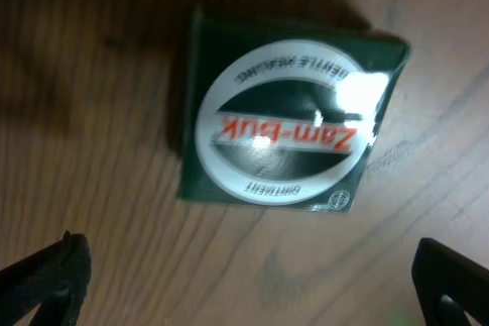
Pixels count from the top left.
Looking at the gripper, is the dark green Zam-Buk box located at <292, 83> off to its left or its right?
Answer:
right
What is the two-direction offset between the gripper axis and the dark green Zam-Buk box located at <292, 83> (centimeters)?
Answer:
1 to the right and 5 up
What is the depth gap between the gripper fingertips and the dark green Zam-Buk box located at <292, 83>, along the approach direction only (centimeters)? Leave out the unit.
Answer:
2
